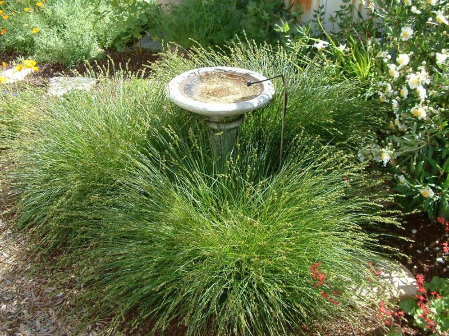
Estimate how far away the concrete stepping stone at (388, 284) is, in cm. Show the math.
Opposite edges: (357, 289), (416, 294)
Actual span ≈ 35.6 cm
Span in the image = √((416 − 357)² + (294 − 289)²) = 59 px
Focal length ≈ 410 px
Depth = focal length × actual span / span in the image = 410 × 35.6 / 59 = 247.4 cm
